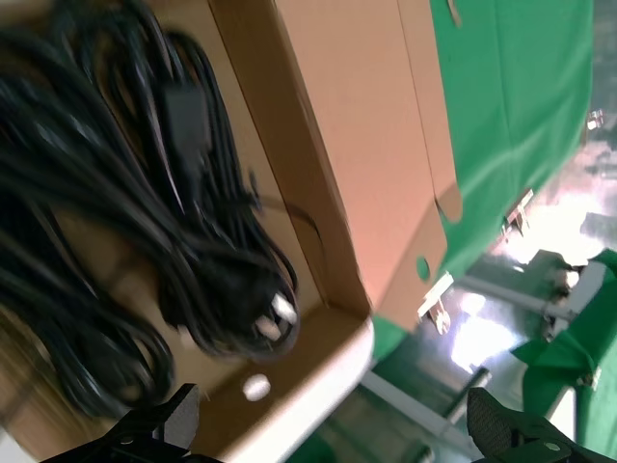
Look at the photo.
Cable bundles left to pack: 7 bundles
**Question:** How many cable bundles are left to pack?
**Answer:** There are 7 bundles left to pack.

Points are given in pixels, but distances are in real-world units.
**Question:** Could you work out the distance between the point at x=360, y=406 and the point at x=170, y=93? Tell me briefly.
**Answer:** Somewhere around 73.7 in.

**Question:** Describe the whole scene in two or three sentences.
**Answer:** An open cardboard box on the left holds bundles of black cables. Beside it, green cloth is held by metal clips near a shiny, reflective surface. Dark gripper fingers show along the bottom edge, and the picture is somewhat blurry.

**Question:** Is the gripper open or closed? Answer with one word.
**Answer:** Open

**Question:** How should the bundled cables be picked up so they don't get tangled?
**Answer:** Grip one bundle around its middle and lift it slowly, keeping its loops together.

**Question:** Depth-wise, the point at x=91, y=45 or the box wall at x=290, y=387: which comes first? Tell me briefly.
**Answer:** The point at x=91, y=45 is closer to the camera.

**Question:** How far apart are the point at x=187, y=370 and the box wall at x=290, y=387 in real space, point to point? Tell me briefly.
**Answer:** Close to 2.8 in.

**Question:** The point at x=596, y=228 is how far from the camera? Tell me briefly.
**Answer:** Roughly 135.5 in.

